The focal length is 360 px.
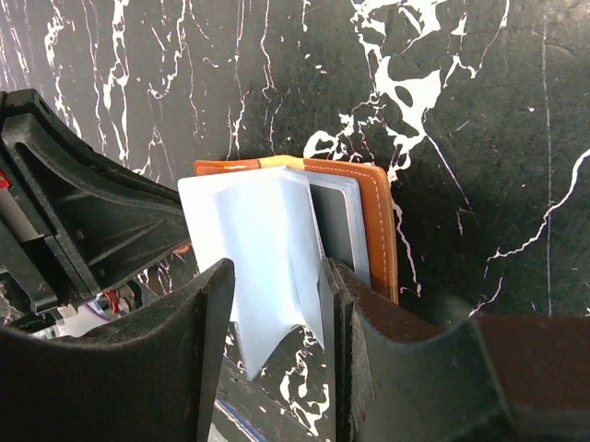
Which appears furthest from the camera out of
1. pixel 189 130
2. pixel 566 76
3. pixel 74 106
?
pixel 74 106

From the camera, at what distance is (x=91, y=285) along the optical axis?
0.195 m

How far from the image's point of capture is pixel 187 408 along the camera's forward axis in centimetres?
8.3

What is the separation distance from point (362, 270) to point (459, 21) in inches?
3.73

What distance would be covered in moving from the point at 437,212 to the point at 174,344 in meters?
0.115

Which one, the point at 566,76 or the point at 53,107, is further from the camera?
the point at 53,107

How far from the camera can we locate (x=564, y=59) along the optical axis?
0.107 metres

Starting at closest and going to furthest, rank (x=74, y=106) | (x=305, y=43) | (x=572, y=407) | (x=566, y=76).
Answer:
(x=572, y=407)
(x=566, y=76)
(x=305, y=43)
(x=74, y=106)

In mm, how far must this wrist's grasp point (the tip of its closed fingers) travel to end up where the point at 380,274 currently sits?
42

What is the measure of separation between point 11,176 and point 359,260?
0.485 ft

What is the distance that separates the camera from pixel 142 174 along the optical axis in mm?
300

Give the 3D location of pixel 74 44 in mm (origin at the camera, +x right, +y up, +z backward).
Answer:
(-188, 153, -304)

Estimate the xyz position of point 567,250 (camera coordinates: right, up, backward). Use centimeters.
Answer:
(9.3, -0.9, -12.3)

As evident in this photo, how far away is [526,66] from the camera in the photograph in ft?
0.373

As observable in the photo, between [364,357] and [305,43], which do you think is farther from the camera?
[305,43]

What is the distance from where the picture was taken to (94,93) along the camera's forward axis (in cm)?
30.8

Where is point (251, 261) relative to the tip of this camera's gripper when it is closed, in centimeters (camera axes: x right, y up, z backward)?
(-1.3, -0.1, -2.3)

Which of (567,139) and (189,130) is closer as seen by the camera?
(567,139)

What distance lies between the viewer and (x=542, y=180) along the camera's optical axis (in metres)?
0.121

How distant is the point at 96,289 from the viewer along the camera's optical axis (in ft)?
0.648

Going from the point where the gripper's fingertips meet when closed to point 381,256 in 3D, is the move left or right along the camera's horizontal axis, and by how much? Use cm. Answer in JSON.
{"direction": "right", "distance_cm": 4.2}

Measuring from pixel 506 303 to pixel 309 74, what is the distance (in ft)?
0.422

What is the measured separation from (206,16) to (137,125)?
11.8cm

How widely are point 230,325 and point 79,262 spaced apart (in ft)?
0.434

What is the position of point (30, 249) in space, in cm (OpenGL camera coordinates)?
(-12.8, -1.2, -17.4)

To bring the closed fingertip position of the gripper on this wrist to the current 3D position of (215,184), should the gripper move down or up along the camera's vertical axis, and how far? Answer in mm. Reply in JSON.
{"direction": "up", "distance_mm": 35}

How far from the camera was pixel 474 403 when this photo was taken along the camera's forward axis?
38 millimetres
